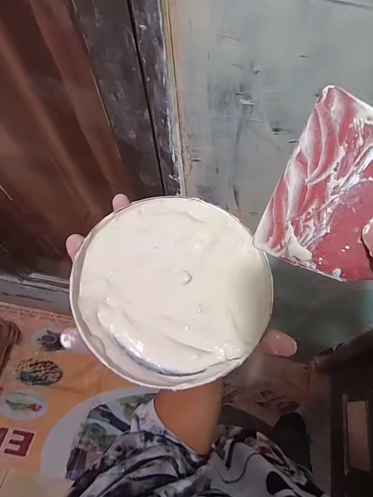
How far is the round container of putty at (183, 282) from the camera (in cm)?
22.5
